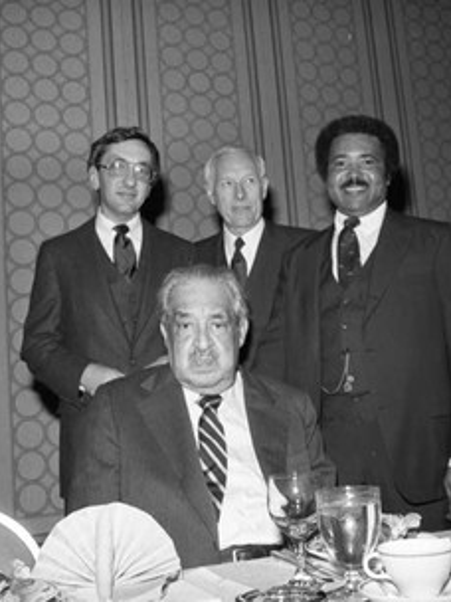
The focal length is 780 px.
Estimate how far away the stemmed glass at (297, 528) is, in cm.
126.0
